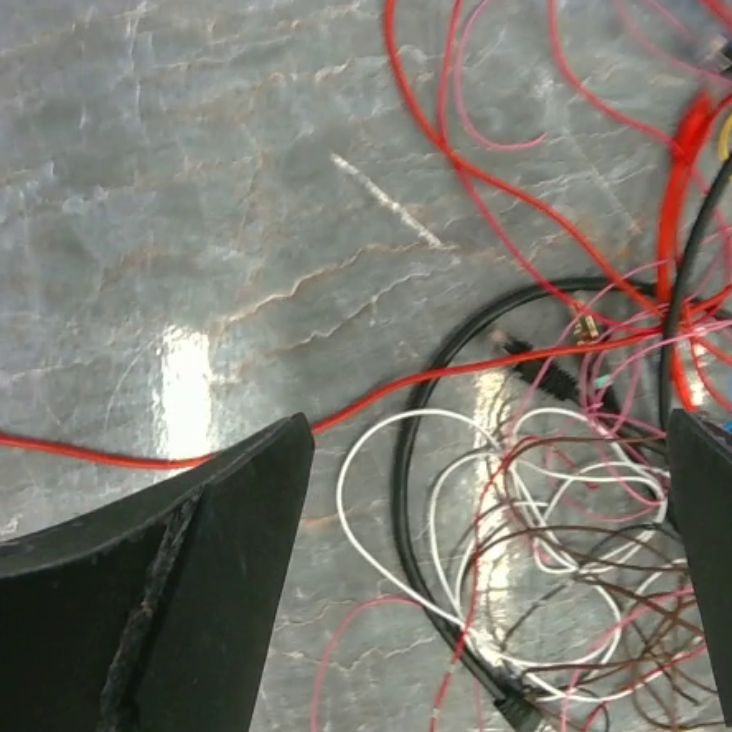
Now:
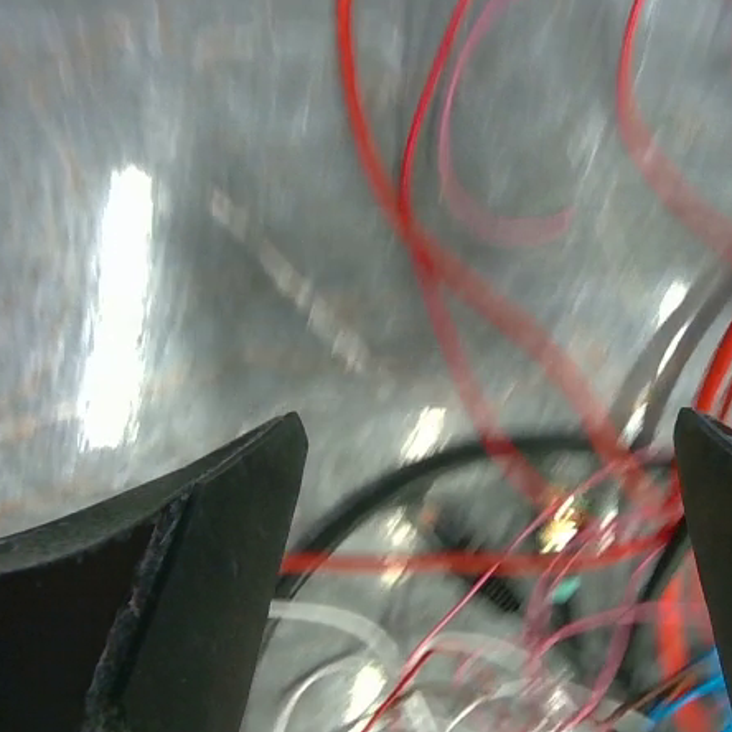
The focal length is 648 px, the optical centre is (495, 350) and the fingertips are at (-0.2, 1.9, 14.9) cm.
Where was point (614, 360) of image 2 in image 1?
[597, 222]
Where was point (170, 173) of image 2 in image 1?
[311, 148]
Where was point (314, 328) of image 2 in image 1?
[406, 224]
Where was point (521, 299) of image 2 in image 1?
[528, 191]
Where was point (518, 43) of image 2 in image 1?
[490, 37]
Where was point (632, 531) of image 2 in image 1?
[638, 329]
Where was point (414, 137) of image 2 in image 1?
[442, 98]
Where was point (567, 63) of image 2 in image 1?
[523, 45]
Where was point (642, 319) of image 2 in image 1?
[608, 195]
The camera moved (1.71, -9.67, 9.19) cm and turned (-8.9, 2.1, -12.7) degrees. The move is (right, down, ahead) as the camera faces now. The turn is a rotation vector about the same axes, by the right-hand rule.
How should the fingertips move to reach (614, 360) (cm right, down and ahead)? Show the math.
In image 1: (597, 222)
Lens distortion: small
Without the rotation = (597, 222) rotated by (8.9, -2.1, 12.7) degrees = (614, 140)
Shift in y = 140 - 360 = -220 px
Pixels from centre = 140 - 350 = -210 px
Depth = (focal length × move down - pixels from centre × move ahead) / shift = (648 × (-9.67) - (-210) × 9.19) / (-220) = (-6266.16 - (-1929.9)) / (-220) = -4336.26 / (-220) = 19.7 cm
Right of the camera = (x - centre x) × depth / focal length = (614 - 495) × 19.7 / 648 = 3.6 cm
Down from the camera = (y - centre y) × depth / focal length = (360 - 350) × 19.7 / 648 = 0.3 cm
Offset = (right, down, depth) - fingertips = (3.6, 0.3, 19.7) - (-0.2, 1.9, 14.9) = (3.8, -1.6, 4.8) cm
If I closed now, would that point be between the fingertips? no
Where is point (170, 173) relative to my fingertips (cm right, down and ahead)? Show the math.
In image 1: (311, 148)
Lens distortion: small
Without the rotation = (311, 148) rotated by (8.9, -2.1, 12.7) degrees = (336, -13)
Shift in y = -13 - 173 = -186 px
Pixels from centre = -13 - 350 = -363 px
Depth = (focal length × move down - pixels from centre × move ahead) / shift = (648 × (-9.67) - (-363) × 9.19) / (-186) = (-6266.16 - (-3335.97)) / (-186) = -2930.19 / (-186) = 15.8 cm
Right of the camera = (x - centre x) × depth / focal length = (170 - 495) × 15.8 / 648 = -7.9 cm
Down from the camera = (y - centre y) × depth / focal length = (173 - 350) × 15.8 / 648 = -4.3 cm
Offset = (right, down, depth) - fingertips = (-7.9, -4.3, 15.8) - (-0.2, 1.9, 14.9) = (-7.7, -6.2, 0.9) cm
If I closed now, would that point be between the fingertips? no
